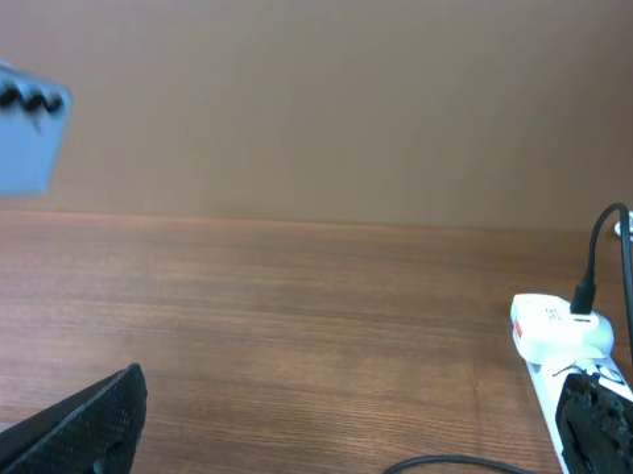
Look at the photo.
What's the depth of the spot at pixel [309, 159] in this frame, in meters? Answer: 0.618 meters
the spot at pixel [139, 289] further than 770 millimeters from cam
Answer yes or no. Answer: no
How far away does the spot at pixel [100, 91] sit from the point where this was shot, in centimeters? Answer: 62.8 centimeters
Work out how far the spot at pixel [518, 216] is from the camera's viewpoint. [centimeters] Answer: 60.0 centimeters
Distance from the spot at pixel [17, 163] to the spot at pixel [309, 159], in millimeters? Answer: 404 millimeters
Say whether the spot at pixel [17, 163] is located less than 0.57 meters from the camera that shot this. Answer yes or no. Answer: yes
